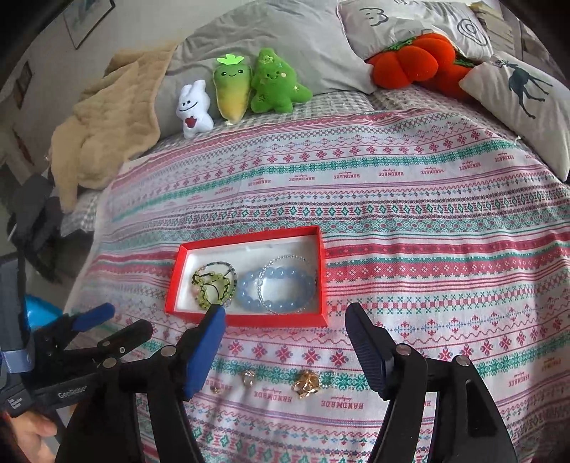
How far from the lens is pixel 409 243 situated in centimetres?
23.3

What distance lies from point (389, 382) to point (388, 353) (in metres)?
0.012

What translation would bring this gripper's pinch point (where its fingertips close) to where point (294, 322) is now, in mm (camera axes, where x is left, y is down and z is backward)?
(-7, 32, -72)

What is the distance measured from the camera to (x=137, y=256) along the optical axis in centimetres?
34.9

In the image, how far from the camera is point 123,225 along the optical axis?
41.3cm

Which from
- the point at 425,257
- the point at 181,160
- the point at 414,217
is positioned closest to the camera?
the point at 425,257

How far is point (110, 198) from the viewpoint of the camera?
1.751 ft

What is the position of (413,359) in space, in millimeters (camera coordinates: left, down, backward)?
(-49, 42, -66)

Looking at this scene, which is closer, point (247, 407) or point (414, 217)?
point (247, 407)

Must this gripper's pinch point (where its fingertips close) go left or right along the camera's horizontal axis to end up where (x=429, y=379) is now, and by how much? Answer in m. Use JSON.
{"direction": "right", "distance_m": 0.053}

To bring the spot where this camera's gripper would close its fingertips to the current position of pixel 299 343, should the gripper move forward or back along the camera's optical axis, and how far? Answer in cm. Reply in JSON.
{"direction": "forward", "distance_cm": 8.2}

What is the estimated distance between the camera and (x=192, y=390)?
66 mm

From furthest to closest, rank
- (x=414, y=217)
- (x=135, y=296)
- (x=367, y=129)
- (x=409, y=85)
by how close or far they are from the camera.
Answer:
(x=409, y=85) → (x=367, y=129) → (x=135, y=296) → (x=414, y=217)

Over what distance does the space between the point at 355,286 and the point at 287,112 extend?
49.2 cm

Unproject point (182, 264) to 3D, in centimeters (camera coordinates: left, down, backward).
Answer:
(13.2, 1.8, -25.9)

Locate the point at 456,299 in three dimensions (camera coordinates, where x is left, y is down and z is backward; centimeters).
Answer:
(-18.7, 5.4, -18.3)

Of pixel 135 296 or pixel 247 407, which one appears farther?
pixel 135 296

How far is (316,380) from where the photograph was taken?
0.188 metres

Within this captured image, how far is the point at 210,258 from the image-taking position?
262mm

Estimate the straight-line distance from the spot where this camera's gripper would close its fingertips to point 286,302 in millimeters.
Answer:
77

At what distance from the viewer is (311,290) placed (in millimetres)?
201

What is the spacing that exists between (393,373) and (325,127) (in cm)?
40.6

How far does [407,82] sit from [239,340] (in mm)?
765

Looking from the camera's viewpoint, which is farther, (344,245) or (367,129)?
(367,129)

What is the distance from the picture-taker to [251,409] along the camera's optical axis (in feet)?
0.602

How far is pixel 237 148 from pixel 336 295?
0.340 m

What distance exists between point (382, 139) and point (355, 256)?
0.228m
